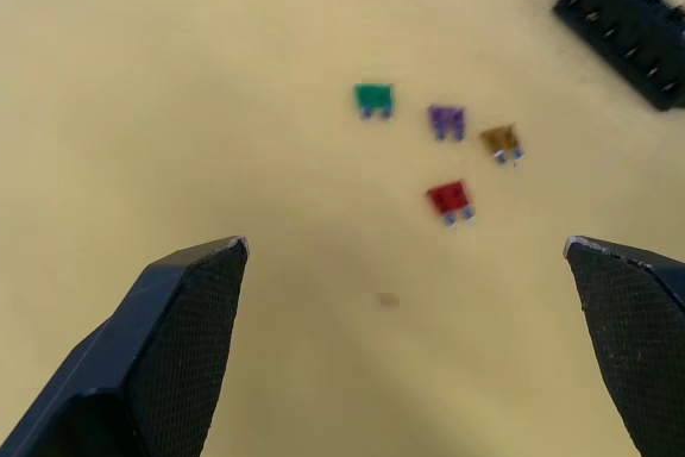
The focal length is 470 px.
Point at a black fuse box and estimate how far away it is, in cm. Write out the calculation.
Position in the image: (643, 31)
Opposite edges: (614, 67), (669, 2)
Size in the image = sqrt((669 - 614)^2 + (67 - 2)^2) = 85 px
Physical size: about 4.7 cm
Distance = focal length * physical size / size in the image = 470 * 4.7 / 85 = 26.0 cm
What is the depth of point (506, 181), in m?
0.219
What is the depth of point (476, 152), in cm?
22.3
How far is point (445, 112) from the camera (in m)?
0.226
